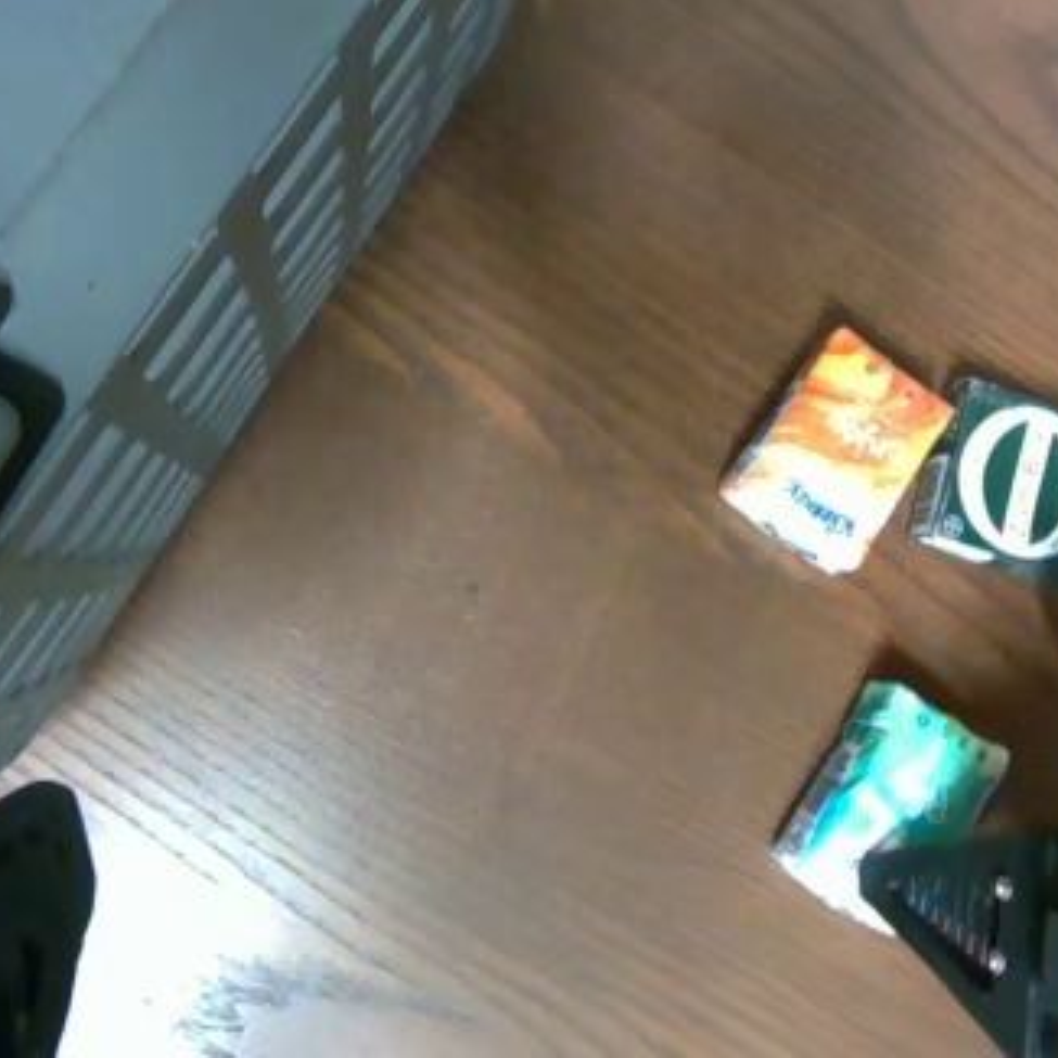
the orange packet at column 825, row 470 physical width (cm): 5.3
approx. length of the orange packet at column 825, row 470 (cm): 7.6
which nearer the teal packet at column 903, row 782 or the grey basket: grey basket
